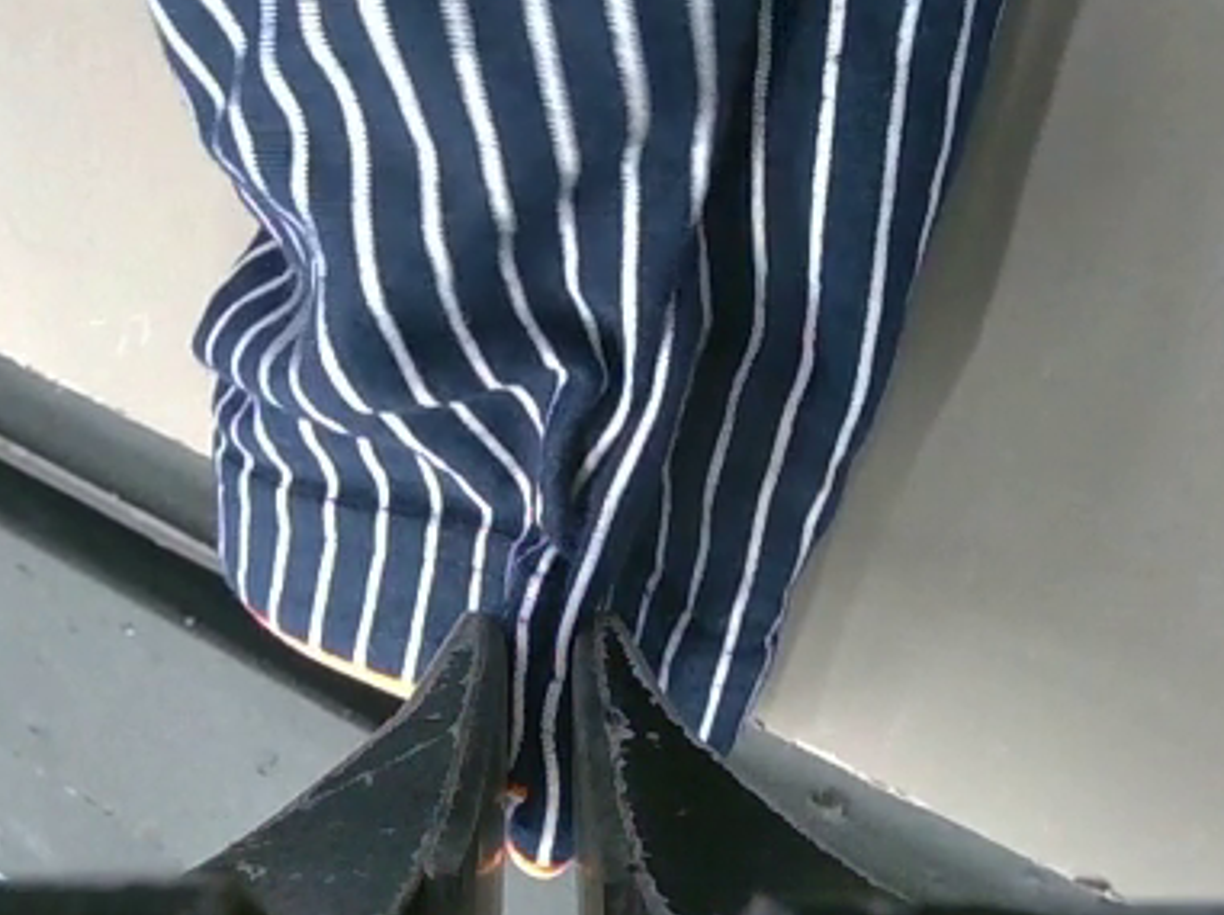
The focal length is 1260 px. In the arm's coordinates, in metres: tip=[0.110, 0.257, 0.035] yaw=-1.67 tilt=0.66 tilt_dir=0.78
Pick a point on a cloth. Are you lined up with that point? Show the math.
Cloth: pixel (573, 4)
Going straight down, the gripper lands at: (651, 538)
Offset right in the image ≈ 0.007 m (as if seen from straight overhead; perspective puts the point's pixel left of the landing spot)
Offset up in the image ≈ 0.072 m
Image right, in the arm's axes = (cos(yaw), sin(yaw)) = (cos(-1.67), sin(-1.67)) = (-0.099, -0.995)
Image up, in the arm's axes = (-sin(yaw), cos(yaw)) = (0.995, -0.099)
Move = offset right * image right + offset up * image up = 0.007 * (-0.099, -0.995) + 0.072 * (0.995, -0.099) = (0.071, -0.014) m
Target = tip + move = (0.110, 0.257) + (0.071, -0.014) = (0.181, 0.243) m
Distance to move = sqrt(0.071^2 + (-0.014)^2) = 0.072 m
Lined up (within 0.02 m)? 0.072 >= 0.02, so no
